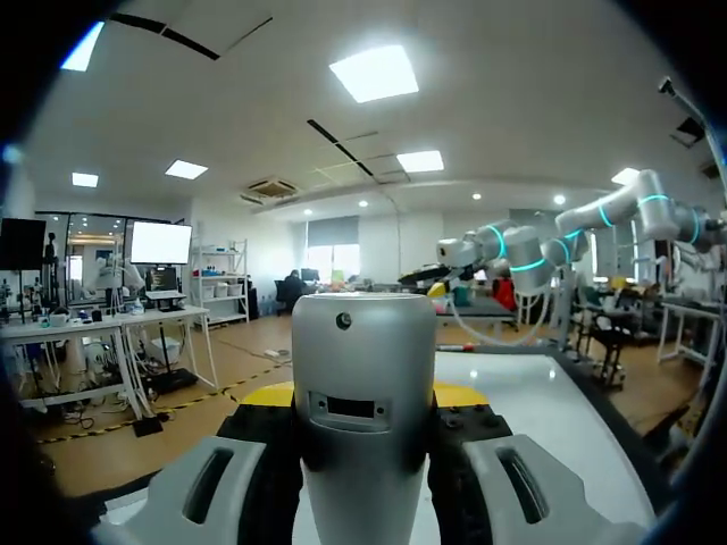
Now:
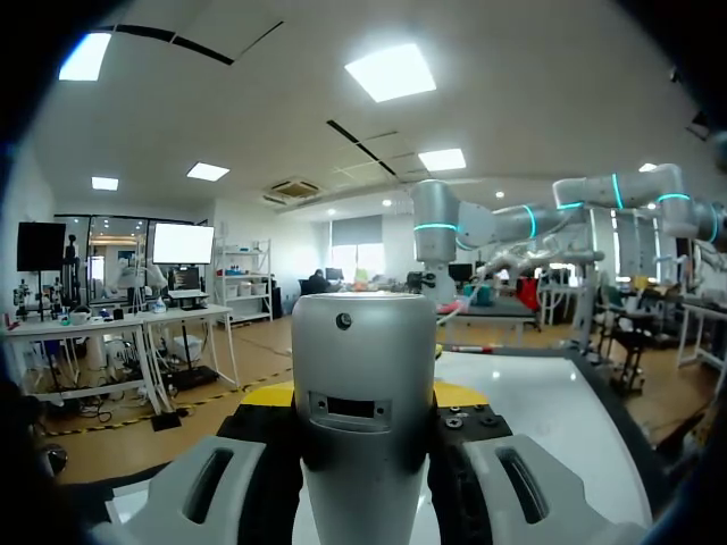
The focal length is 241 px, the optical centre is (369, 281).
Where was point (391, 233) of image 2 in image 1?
[367, 234]
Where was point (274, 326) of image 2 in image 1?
[250, 327]
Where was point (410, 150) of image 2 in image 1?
[389, 151]
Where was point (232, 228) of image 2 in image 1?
[208, 228]
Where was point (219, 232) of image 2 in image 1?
[196, 231]
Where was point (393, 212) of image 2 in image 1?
[369, 213]
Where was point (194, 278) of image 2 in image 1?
[171, 279]
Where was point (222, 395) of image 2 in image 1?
[202, 399]
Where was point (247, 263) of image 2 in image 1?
[223, 264]
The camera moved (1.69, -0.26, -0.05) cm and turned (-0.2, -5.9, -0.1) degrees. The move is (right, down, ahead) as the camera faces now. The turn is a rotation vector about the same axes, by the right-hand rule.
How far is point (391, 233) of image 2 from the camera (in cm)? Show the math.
In image 1: (367, 234)
Lens distortion: small
Corrected for the turn = (367, 234) rotated by (0.2, 5.9, 0.1) degrees = (392, 233)
Disparity in x = 392 - 391 = 1 px, too small to triangulate
Depth ≈ 525.6 cm
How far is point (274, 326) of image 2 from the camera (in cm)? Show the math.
In image 1: (250, 327)
Lens distortion: too large to triangulate
Depth ≈ 430.3 cm
